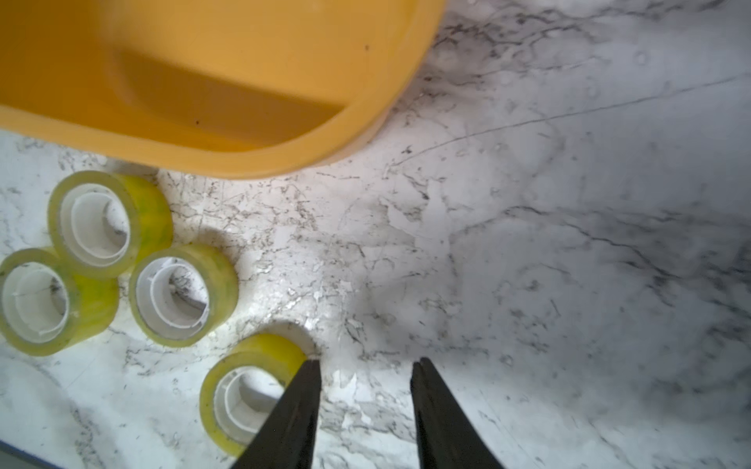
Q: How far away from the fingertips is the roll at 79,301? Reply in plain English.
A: The roll at 79,301 lies roughly 14.0 centimetres from the fingertips.
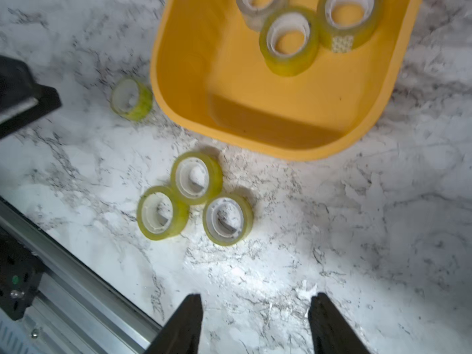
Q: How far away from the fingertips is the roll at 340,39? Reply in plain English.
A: The roll at 340,39 lies roughly 19.3 centimetres from the fingertips.
